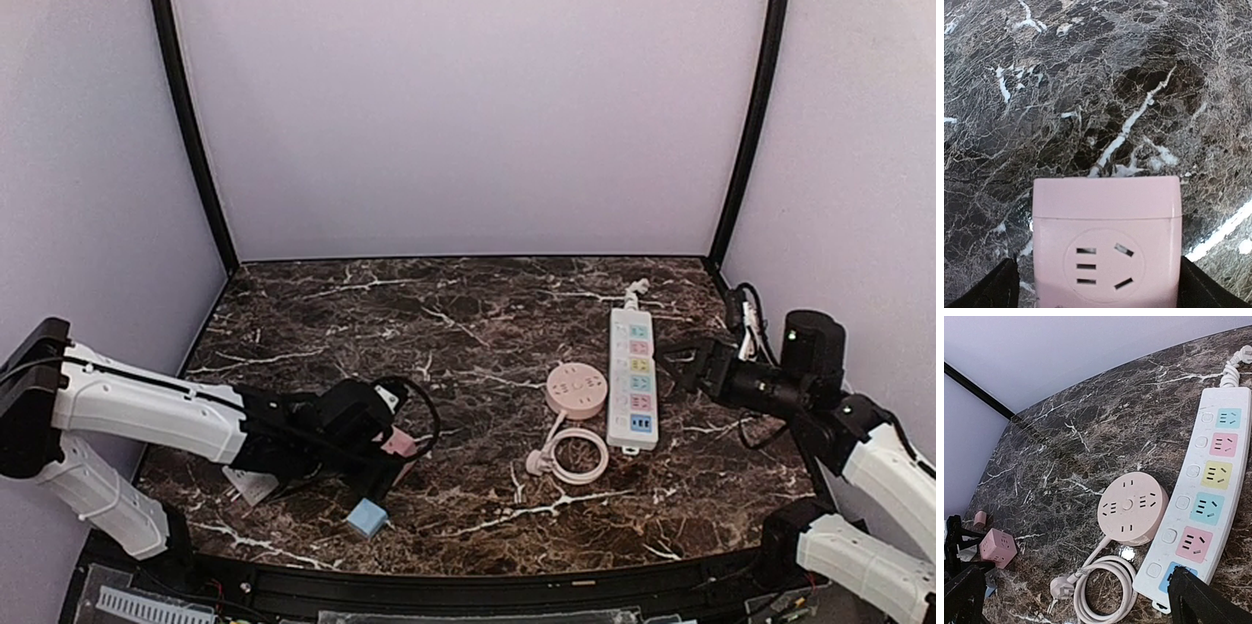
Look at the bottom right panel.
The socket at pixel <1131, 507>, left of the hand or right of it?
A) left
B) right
B)

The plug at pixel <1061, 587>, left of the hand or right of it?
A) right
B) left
B)

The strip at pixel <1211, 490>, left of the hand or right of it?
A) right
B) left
A)

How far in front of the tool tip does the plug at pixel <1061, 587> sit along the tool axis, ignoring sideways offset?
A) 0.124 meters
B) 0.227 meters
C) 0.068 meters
A)

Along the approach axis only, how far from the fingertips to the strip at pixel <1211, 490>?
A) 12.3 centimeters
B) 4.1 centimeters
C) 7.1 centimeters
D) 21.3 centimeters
A)

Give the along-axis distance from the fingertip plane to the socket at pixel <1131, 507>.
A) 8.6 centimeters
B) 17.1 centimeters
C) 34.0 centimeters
B)

